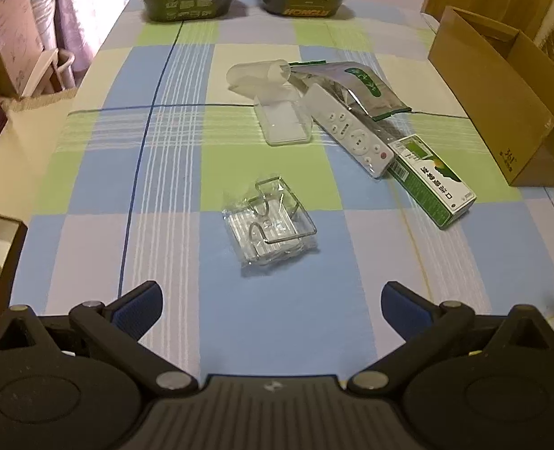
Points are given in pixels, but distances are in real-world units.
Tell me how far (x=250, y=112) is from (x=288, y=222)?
184 millimetres

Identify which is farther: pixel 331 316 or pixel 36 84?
pixel 36 84

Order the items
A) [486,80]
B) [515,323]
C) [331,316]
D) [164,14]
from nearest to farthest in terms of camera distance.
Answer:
[515,323] < [331,316] < [486,80] < [164,14]

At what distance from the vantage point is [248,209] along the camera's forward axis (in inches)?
12.48

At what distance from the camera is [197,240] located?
0.307 m

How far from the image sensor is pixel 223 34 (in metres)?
0.522

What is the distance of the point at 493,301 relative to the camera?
0.986 ft

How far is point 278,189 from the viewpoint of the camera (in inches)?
13.03

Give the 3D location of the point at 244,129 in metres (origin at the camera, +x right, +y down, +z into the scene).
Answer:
(-0.040, -0.115, 0.396)

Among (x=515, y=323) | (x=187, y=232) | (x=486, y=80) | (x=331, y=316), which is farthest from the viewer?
(x=486, y=80)

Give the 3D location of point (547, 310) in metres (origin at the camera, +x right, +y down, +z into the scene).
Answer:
(0.323, 0.109, 0.297)

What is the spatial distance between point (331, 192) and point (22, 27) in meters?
1.292

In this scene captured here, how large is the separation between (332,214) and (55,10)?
5.651 feet

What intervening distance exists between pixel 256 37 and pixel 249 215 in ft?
1.262

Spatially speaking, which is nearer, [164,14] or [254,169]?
[254,169]

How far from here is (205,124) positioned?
0.395 metres

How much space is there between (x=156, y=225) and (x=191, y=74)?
262 mm

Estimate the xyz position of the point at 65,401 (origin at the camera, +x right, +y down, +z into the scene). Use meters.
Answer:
(-0.040, 0.034, 0.048)

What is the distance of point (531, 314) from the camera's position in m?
0.075

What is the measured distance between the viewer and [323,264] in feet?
1.013

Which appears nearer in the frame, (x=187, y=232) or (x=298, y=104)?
(x=187, y=232)

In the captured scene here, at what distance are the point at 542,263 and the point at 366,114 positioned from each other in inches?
11.91

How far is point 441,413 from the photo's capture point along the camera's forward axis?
4.9 cm
